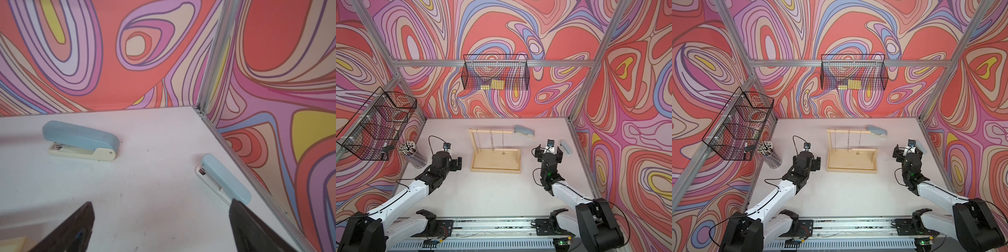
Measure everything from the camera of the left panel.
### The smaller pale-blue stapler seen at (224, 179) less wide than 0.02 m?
No.

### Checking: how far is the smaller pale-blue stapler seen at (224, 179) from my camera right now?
About 27 cm.

